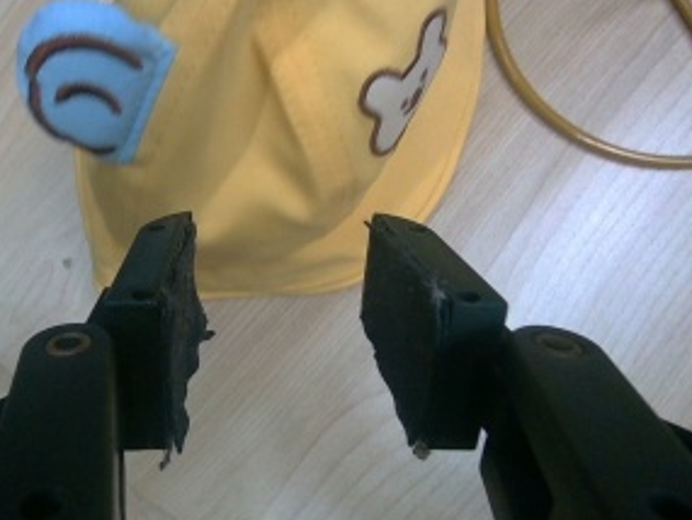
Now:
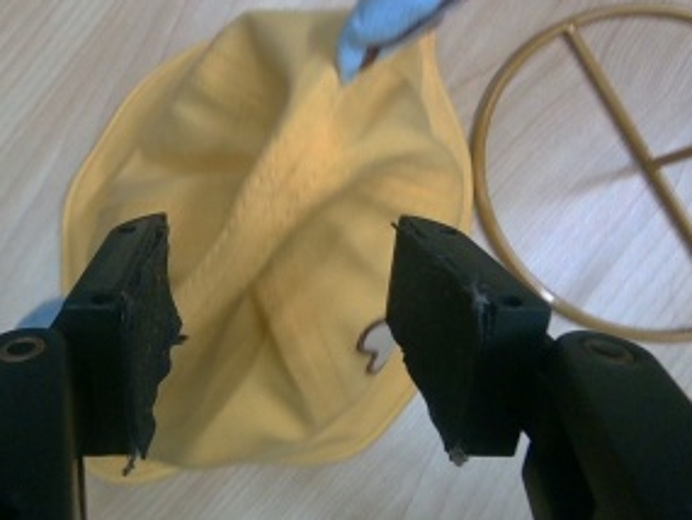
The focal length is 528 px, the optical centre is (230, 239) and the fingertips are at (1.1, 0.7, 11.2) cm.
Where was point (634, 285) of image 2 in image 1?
[655, 112]
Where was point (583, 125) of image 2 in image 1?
out of view
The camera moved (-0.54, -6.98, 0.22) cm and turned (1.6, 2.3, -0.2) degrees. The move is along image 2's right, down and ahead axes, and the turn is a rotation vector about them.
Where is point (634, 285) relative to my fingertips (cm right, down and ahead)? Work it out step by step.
Match in image 1: (655, 112)
Lens distortion: small
Corrected for the turn = (655, 112) rotated by (-1.6, -2.3, 0.2) degrees = (619, 132)
Shift in y = 132 - 285 = -153 px
Pixels from centre = 132 - 239 = -107 px
Depth = (focal length · move down - pixels from centre · move ahead) / shift = (528 · (-6.98) - (-107) · 0.22) / (-153) = (-3685.44 - (-23.54)) / (-153) = -3661.9 / (-153) = 23.9 cm
Right of the camera ≈ 18.5 cm
Down from the camera ≈ 2.1 cm
From the fingertips = (right, down, depth) - fingertips = (18.5, 2.1, 23.9) - (1.1, 0.7, 11.2) = (17.4, 1.4, 12.7) cm
Is that point where the fingertips would close? no
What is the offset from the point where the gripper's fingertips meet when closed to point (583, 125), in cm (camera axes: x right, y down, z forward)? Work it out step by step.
Match in image 1: out of view, so can't triangulate
Estimated depth ≈ 24.7 cm
Right of the camera ≈ 16.7 cm
Down from the camera ≈ -5.4 cm
From the fingertips = (right, down, depth) - fingertips = (16.7, -5.4, 24.7) - (1.1, 0.7, 11.2) = (15.6, -6.1, 13.5) cm
Is that point where the fingertips would close? no
